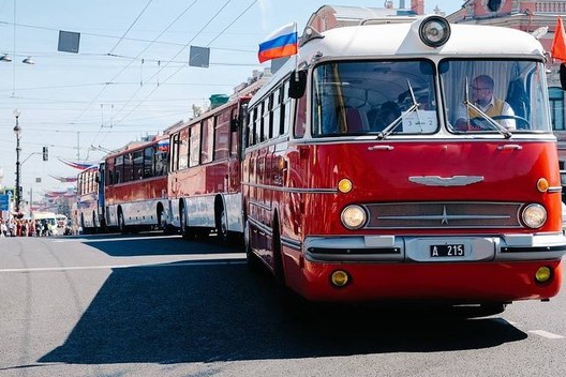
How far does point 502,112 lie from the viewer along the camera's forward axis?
8496mm

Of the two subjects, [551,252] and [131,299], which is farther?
[131,299]

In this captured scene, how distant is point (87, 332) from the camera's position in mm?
9273

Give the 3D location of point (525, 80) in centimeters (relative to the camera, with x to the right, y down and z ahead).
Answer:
(206, -91, 867)

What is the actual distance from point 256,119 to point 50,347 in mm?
5543

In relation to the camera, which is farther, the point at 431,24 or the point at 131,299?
the point at 131,299

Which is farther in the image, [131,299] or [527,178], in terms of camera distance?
[131,299]

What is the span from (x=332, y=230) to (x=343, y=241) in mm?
147

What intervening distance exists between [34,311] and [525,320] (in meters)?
4.99

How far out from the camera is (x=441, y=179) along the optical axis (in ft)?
26.5

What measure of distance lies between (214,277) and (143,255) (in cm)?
527

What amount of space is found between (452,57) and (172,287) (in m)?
5.38

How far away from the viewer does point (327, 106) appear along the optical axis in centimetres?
858

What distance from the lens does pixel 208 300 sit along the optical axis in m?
11.3

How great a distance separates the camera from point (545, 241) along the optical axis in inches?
321

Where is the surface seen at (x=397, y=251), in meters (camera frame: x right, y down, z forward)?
(0.88, 0.49, 7.96)

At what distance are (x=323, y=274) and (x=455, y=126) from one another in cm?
162

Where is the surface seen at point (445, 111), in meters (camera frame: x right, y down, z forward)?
(1.34, -0.63, 8.44)

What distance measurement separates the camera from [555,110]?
57926mm

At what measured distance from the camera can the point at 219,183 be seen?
68.4 ft

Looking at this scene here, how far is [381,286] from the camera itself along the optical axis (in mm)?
8129
